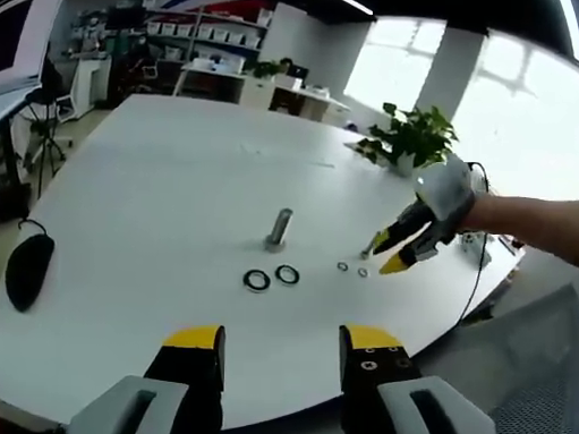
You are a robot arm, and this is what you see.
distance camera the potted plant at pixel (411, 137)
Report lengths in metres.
0.898 m
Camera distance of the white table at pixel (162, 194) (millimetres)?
379 mm
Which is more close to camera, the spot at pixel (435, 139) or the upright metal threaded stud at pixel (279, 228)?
The upright metal threaded stud at pixel (279, 228)
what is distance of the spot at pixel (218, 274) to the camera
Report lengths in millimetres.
294 mm
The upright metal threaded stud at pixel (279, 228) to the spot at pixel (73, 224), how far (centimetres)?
32.3 cm
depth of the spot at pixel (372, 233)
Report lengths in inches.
19.8 in
